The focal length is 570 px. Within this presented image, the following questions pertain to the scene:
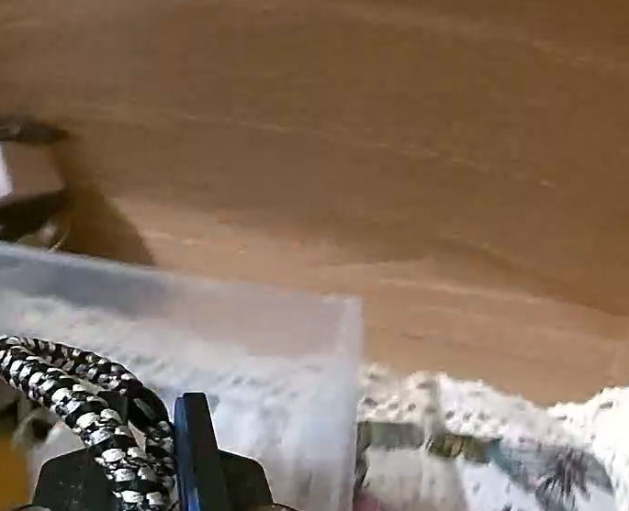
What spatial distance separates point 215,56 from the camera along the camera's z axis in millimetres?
320

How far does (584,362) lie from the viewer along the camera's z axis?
0.387m

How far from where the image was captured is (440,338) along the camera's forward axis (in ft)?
1.294

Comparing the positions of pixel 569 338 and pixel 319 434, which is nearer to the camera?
pixel 319 434

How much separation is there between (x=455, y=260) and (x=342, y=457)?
213 mm

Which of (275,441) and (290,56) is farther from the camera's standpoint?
(290,56)

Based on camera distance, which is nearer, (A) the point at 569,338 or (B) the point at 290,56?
(B) the point at 290,56

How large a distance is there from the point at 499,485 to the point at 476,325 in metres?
0.141

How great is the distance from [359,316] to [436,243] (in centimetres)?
13.3

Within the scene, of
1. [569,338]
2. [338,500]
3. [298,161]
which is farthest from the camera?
[569,338]

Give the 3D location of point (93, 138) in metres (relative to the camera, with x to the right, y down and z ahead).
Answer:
(-0.143, -0.080, 0.349)

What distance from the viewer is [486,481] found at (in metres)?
0.264

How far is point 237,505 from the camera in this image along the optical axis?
3.29 inches

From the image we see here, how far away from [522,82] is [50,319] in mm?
308

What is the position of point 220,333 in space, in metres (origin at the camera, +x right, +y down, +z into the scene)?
(-0.048, 0.040, 0.287)

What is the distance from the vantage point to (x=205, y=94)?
1.087ft

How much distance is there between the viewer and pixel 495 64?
306 mm

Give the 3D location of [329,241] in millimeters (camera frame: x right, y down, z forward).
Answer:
(10, -9, 369)

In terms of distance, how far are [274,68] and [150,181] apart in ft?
0.371

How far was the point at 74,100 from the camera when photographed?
0.338 meters

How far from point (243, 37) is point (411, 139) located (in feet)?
0.377

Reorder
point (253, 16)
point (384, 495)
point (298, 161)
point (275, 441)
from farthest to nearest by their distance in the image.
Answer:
1. point (298, 161)
2. point (253, 16)
3. point (275, 441)
4. point (384, 495)

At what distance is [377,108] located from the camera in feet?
1.071
